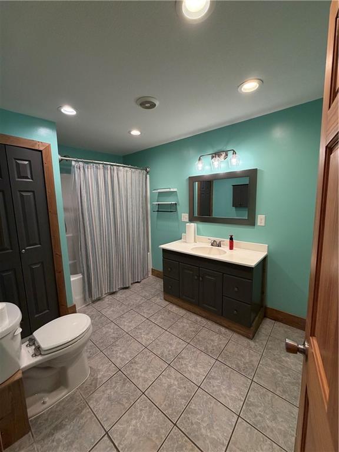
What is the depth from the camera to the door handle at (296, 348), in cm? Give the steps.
Opposite edges: (285, 346), (308, 349)
Real size across the line of sight ≈ 8.6 cm
Apparent size = √((308 − 285)² + (349 − 346)²) = 23 px
Focal length ≈ 180 px
Distance from the camera = focal length × real size ÷ apparent size = 180 × 8.6 ÷ 23 = 67.3 cm
